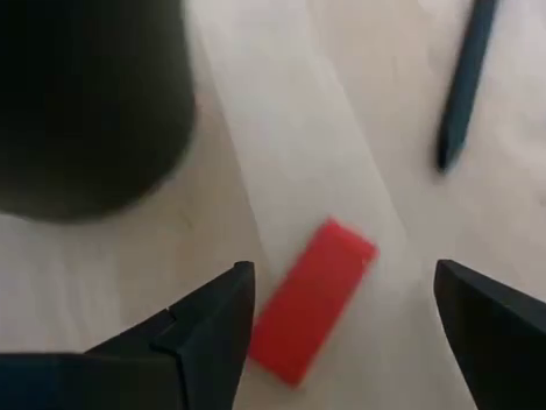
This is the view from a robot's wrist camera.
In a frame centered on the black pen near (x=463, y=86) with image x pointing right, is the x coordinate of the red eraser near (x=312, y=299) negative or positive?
negative
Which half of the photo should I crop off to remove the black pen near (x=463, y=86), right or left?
right
